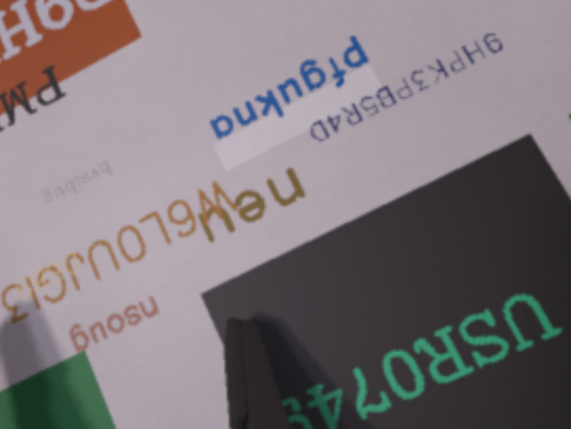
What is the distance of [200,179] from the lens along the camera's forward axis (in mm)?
131

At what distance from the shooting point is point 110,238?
0.132 meters

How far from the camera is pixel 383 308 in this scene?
0.126 meters

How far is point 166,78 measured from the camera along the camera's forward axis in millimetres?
134
